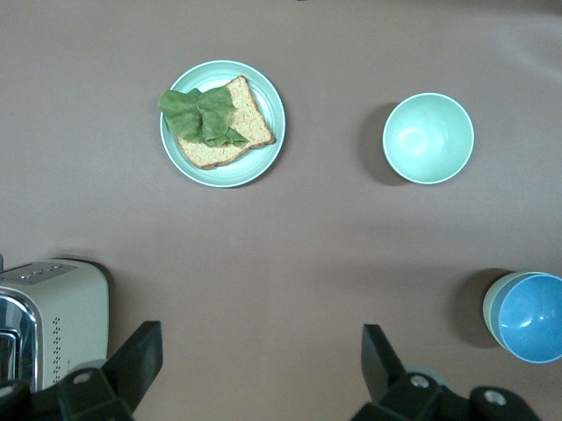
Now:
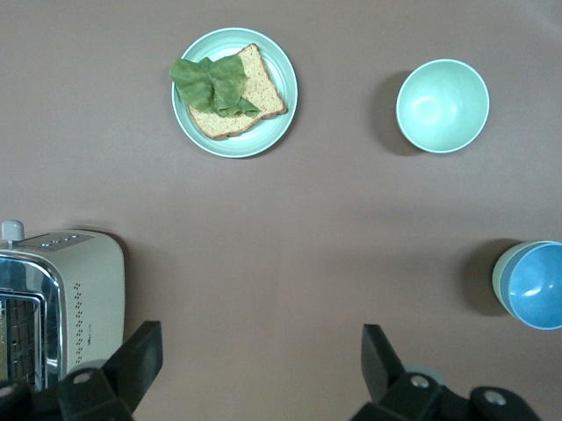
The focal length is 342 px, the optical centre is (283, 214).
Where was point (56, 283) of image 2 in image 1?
[33, 318]
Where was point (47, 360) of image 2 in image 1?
hidden
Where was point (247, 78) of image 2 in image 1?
[235, 109]
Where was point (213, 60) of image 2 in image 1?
[202, 92]
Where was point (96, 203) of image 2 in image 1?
[81, 232]
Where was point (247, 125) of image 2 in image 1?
[235, 155]
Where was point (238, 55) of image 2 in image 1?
[226, 87]
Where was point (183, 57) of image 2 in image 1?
[172, 88]
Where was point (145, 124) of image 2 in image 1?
[133, 153]
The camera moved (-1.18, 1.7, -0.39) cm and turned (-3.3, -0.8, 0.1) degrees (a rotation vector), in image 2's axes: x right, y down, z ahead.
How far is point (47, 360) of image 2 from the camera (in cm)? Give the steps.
Match in image 1: hidden, so can't triangulate
Estimated depth ≈ 44.0 cm
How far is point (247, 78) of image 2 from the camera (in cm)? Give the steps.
Match in image 1: (235, 109)
Lens distortion: small
Corrected for the turn = (235, 109) rotated by (3.3, 0.8, -0.1) degrees = (239, 87)
Parallax in y = 87 - 78 = 9 px, too small to triangulate
Estimated depth ≈ 53.1 cm
